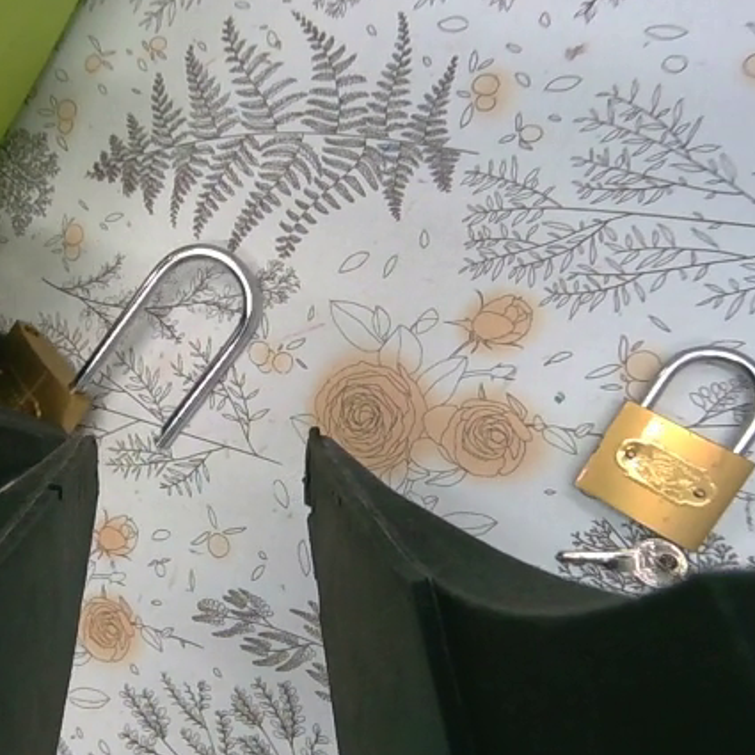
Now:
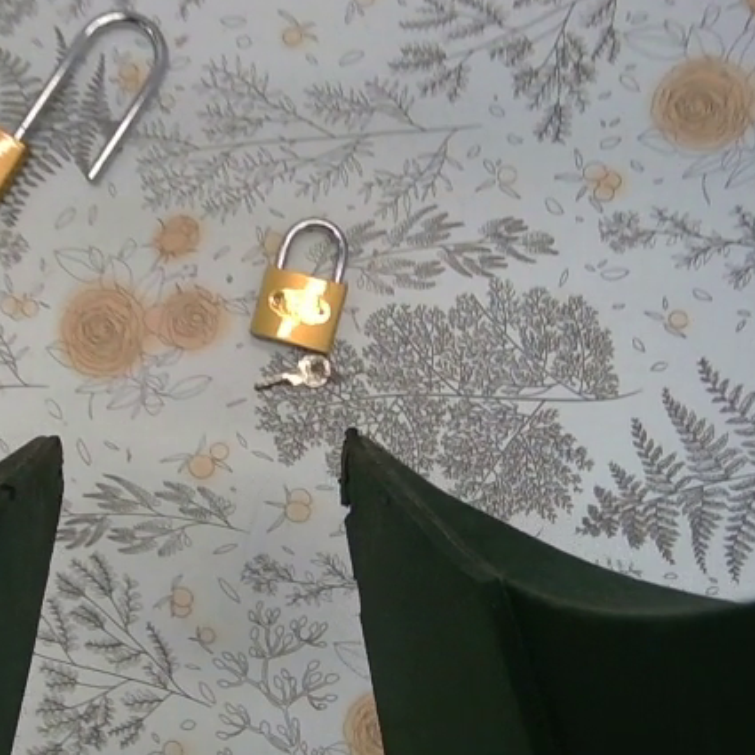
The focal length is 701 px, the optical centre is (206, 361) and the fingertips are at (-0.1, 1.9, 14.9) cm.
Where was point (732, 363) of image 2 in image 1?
out of view
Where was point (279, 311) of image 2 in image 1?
[629, 470]
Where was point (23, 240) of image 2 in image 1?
[295, 278]
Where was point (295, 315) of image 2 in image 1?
[654, 483]
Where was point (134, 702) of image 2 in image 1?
out of view
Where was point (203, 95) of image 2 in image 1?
[588, 133]
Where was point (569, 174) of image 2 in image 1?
out of view
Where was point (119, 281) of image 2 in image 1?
[404, 360]
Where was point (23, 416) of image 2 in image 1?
[243, 489]
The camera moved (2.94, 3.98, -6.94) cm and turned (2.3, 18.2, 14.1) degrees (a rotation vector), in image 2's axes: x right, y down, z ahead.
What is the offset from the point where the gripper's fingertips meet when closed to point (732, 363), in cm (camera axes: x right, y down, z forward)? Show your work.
Same point in image 1: out of view, so can't triangulate
Depth by eye ≈ 29.0 cm
Right of the camera ≈ 22.1 cm
Down from the camera ≈ 0.1 cm
From the fingertips = (right, down, depth) − fingertips = (22.1, 0.1, 29.0) − (-0.1, 1.9, 14.9) = (22.2, -1.8, 14.1) cm
Between the fingers? no
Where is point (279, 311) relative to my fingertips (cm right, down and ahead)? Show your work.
Same point in image 1: (629, 470)
Lens distortion: small
Corrected for the turn = (629, 470) rotated by (-2.3, -18.2, -14.1) degrees = (384, 415)
Shift in x = 384 − 279 = 105 px
Pixels from centre = 384 − 206 = 178 px
Depth = (focal length × move right − pixels from centre × move ahead) / shift = (701 × 2.94 − 178 × (-6.94)) / 105 = (2060.94 − (-1235.32)) / 105 = 3296.26 / 105 = 31.4 cm
Right of the camera = (x − centre x) × depth / focal length = (279 − 206) × 31.4 / 701 = 3.3 cm
Down from the camera = (y − centre y) × depth / focal length = (311 − 361) × 31.4 / 701 = -2.2 cm
From the fingertips = (right, down, depth) − fingertips = (3.3, -2.2, 31.4) − (-0.1, 1.9, 14.9) = (3.4, -4.1, 16.5) cm
Between the fingers? no
